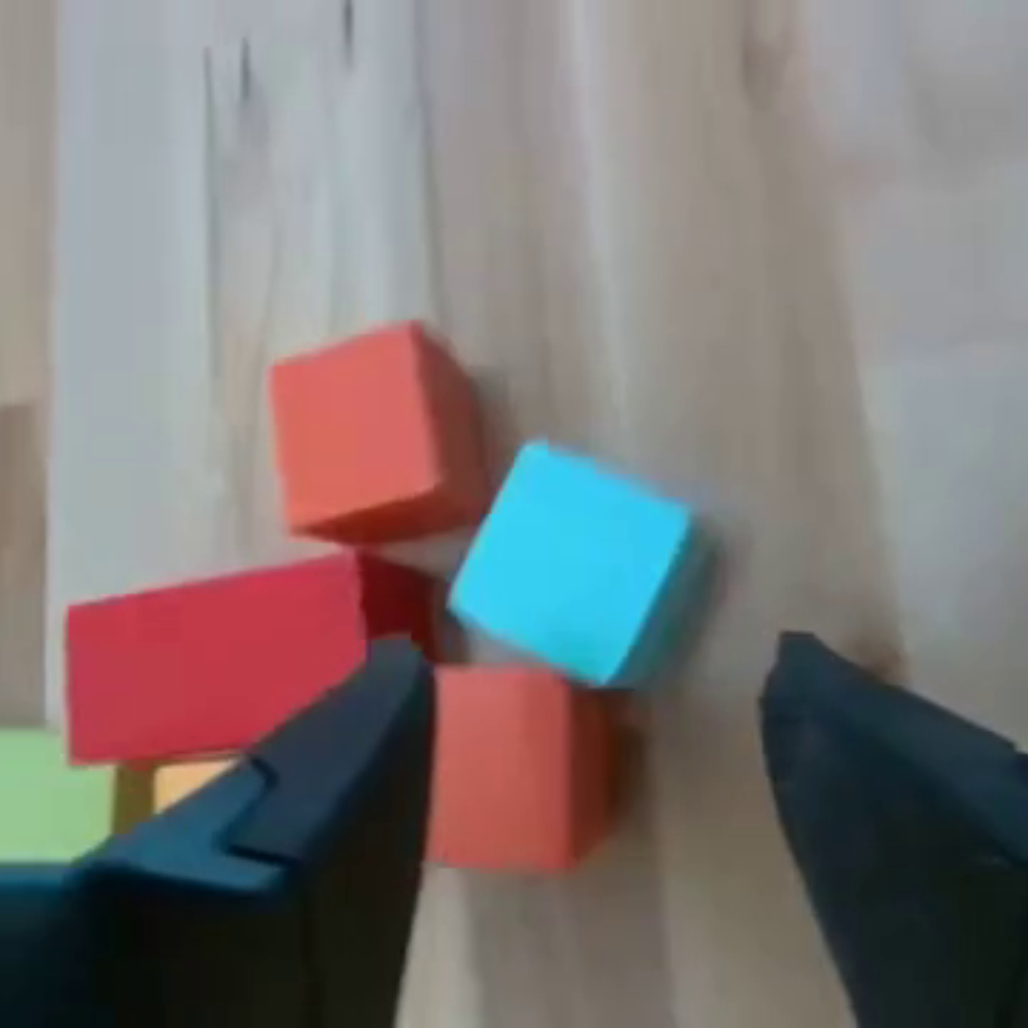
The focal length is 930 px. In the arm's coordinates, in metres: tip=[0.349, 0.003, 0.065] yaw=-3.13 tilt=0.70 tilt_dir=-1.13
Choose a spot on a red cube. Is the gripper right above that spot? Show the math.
Red cube: at (201, 658)
Going straight down, the gripper lands at: (678, 715)
Gap right in the image: about -0.078 m
Gap up in the image: about 0.009 m
Image right, in the arm's axes = (cos(yaw), sin(yaw)) = (cos(-3.13), sin(-3.13)) = (-1.000, -0.012)
Image up, in the arm's axes = (-sin(yaw), cos(yaw)) = (0.012, -1.000)
Move = gap right * image right + gap up * image up = -0.078 * (-1.000, -0.012) + 0.009 * (0.012, -1.000) = (0.078, -0.008) m
Target = tip + move = (0.349, 0.003) + (0.078, -0.008) = (0.427, -0.005) m
Length of the move = sqrt(0.078^2 + (-0.008)^2) = 0.078 m
Lined up (within 0.02 m)? 0.078 >= 0.02, so no
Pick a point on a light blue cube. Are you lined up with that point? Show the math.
Light blue cube: at (581, 572)
Going straight down, the gripper lands at: (678, 715)
Gap right in the image: about -0.011 m
Gap up in the image: about 0.021 m
Image right, in the arm's axes = (cos(yaw), sin(yaw)) = (cos(-3.13), sin(-3.13)) = (-1.000, -0.012)
Image up, in the arm's axes = (-sin(yaw), cos(yaw)) = (0.012, -1.000)
Move = gap right * image right + gap up * image up = -0.011 * (-1.000, -0.012) + 0.021 * (0.012, -1.000) = (0.011, -0.021) m
Target = tip + move = (0.349, 0.003) + (0.011, -0.021) = (0.360, -0.018) m
Length of the move = sqrt(0.011^2 + (-0.021)^2) = 0.024 m
Lined up (within 0.02 m)? 0.024 >= 0.02, so no
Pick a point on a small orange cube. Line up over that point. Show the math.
Small orange cube: at (378, 441)
Going straight down, the gripper lands at: (678, 715)
Gap right in the image: about -0.044 m
Gap up in the image: about 0.046 m
Image right, in the arm's axes = (cos(yaw), sin(yaw)) = (cos(-3.13), sin(-3.13)) = (-1.000, -0.012)
Image up, in the arm's axes = (-sin(yaw), cos(yaw)) = (0.012, -1.000)
Move = gap right * image right + gap up * image up = -0.044 * (-1.000, -0.012) + 0.046 * (0.012, -1.000) = (0.045, -0.045) m
Target = tip + move = (0.349, 0.003) + (0.045, -0.045) = (0.394, -0.042) m
Length of the move = sqrt(0.045^2 + (-0.045)^2) = 0.064 m
Lined up before the move (within 0.02 m)? 0.064 >= 0.02, so no
